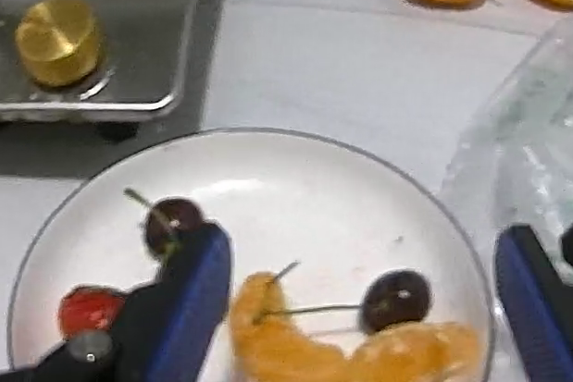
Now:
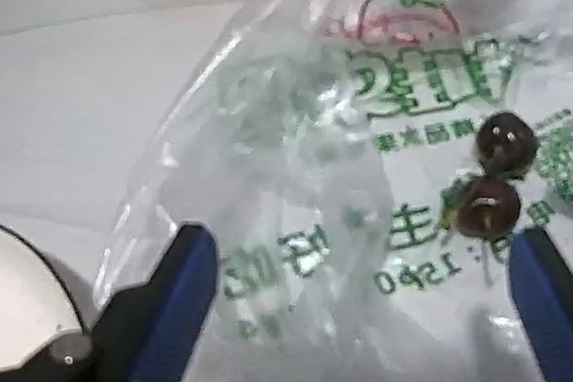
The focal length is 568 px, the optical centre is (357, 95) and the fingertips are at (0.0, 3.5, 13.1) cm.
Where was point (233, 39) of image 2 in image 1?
[539, 51]
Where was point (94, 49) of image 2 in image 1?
[355, 35]
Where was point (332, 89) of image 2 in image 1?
out of view
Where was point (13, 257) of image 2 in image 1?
[365, 179]
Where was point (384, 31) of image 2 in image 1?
out of view
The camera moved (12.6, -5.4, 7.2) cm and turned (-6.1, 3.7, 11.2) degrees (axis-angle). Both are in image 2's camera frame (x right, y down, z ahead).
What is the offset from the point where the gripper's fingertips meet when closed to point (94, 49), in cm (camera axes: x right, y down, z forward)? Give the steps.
In image 1: (355, 35)
Lens distortion: too large to triangulate
Depth by eye ≈ 32.8 cm
Right of the camera ≈ -16.5 cm
Down from the camera ≈ -2.9 cm
Offset = (right, down, depth) - fingertips = (-16.5, -2.9, 32.8) - (0.0, 3.5, 13.1) = (-16.5, -6.4, 19.7) cm
Is that point where the fingertips would close? no
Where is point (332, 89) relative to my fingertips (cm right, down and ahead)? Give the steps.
In image 1: out of view, so can't triangulate
Depth by eye ≈ 26.8 cm
Right of the camera = (x - centre x) × depth / focal length = (332 - 357) × 26.8 / 568 = -1.2 cm
Down from the camera = (y - centre y) × depth / focal length = (89 - 95) × 26.8 / 568 = -0.3 cm
Offset = (right, down, depth) - fingertips = (-1.2, -0.3, 26.8) - (0.0, 3.5, 13.1) = (-1.2, -3.8, 13.7) cm
Is that point where the fingertips would close? no
